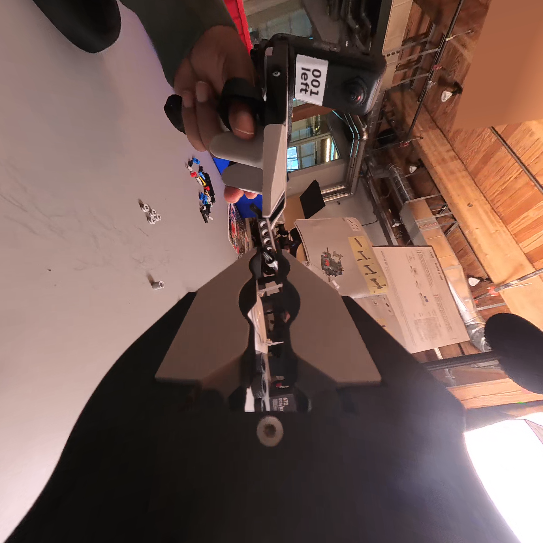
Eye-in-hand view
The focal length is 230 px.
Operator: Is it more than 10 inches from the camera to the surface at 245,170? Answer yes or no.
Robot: no
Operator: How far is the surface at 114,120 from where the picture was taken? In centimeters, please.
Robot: about 21.6 centimeters
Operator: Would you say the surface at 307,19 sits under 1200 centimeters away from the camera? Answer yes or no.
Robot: yes
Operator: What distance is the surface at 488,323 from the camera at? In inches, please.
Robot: about 53.2 inches
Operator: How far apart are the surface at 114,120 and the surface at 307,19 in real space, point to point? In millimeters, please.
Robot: about 7256 millimeters
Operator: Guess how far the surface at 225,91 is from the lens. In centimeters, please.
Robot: about 16.3 centimeters
